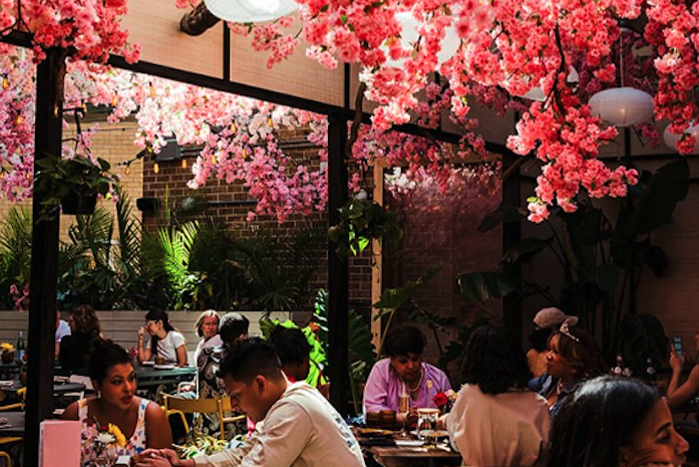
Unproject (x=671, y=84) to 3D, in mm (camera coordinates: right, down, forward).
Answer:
(2201, -1015, 6900)

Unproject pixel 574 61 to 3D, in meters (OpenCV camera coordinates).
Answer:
(1.98, -1.51, 8.85)

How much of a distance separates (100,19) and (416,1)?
1734mm

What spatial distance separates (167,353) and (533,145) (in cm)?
473

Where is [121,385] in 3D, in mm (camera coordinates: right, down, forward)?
(-970, 646, 4206)

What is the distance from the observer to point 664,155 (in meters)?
9.95

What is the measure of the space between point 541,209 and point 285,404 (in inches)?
131

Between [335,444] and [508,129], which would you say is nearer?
[335,444]

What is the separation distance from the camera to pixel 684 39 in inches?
256

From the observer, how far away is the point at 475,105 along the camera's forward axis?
9.45 metres

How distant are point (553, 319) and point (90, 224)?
7.56m

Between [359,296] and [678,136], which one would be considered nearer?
[678,136]

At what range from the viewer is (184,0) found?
5734mm

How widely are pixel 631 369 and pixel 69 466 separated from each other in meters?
6.52

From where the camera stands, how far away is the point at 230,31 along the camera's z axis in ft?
21.9

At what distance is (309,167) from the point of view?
12.4m

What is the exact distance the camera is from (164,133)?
10690mm

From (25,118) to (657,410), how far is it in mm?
11059

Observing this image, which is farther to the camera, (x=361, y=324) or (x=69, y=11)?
(x=361, y=324)

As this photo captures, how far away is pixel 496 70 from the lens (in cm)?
569

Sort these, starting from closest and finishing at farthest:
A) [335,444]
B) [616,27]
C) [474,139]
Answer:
[335,444], [616,27], [474,139]

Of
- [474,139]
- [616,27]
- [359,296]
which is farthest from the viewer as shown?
[359,296]

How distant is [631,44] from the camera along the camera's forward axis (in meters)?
9.54
